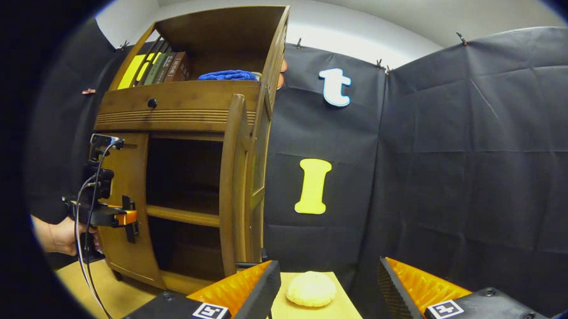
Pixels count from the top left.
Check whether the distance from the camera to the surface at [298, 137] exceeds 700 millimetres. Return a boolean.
True

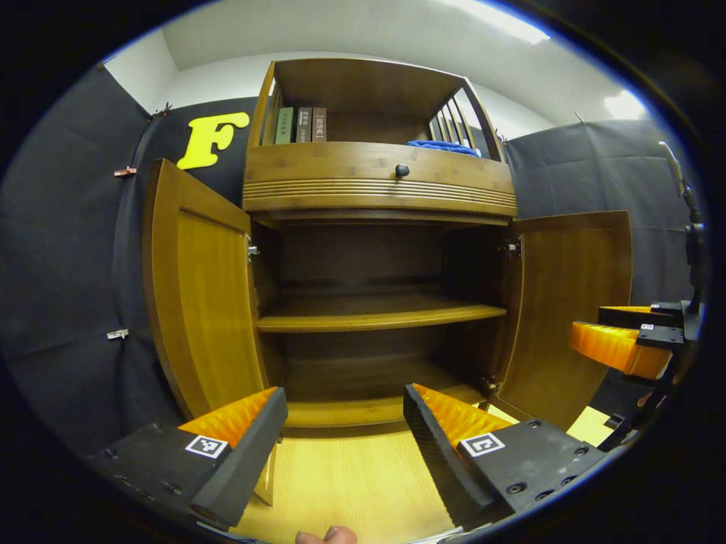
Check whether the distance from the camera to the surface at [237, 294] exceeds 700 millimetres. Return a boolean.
False

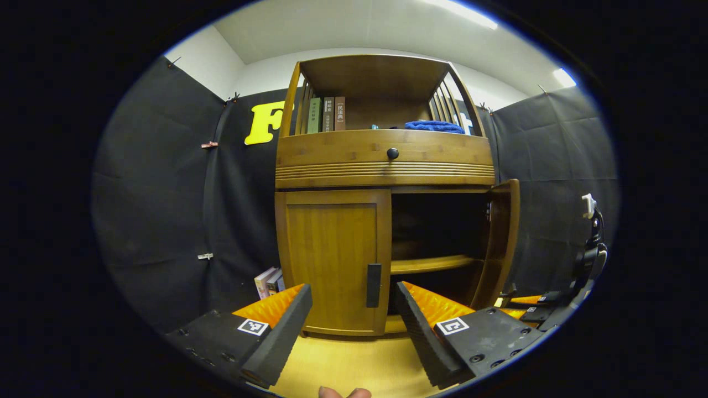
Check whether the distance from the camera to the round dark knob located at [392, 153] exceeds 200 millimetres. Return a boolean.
True

